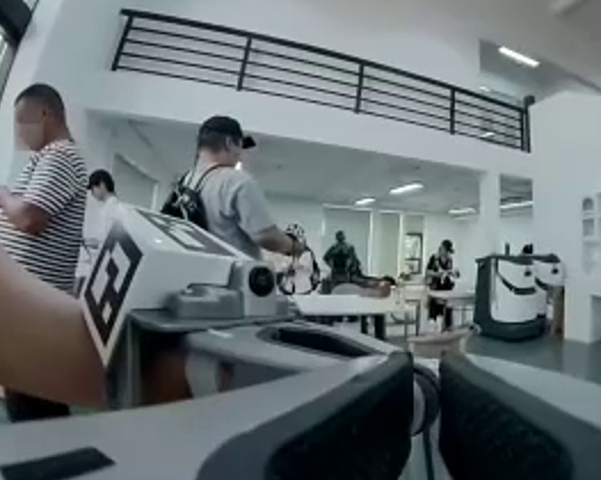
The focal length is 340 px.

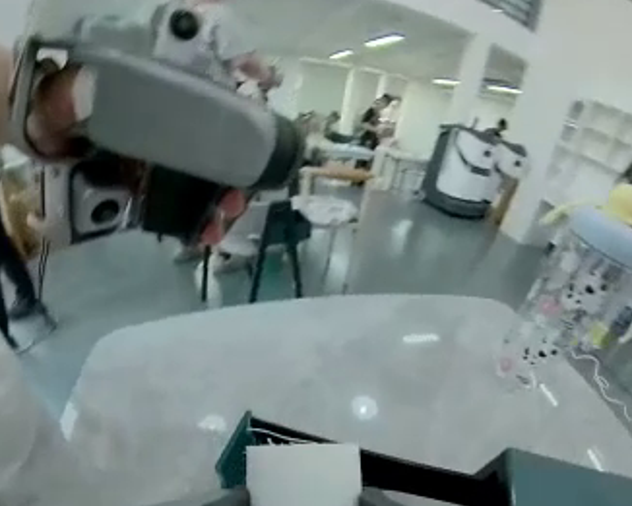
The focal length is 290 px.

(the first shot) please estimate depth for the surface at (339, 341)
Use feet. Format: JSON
{"estimate_ft": 0.6}
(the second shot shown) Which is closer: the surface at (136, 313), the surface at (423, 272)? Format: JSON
{"estimate": "surface at (136, 313)"}
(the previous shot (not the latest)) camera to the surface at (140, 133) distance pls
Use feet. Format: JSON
{"estimate_ft": 17.8}
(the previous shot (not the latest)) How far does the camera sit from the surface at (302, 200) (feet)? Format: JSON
{"estimate_ft": 24.8}
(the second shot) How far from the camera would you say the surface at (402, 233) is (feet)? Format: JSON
{"estimate_ft": 9.3}
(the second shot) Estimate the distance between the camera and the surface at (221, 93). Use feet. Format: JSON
{"estimate_ft": 0.3}
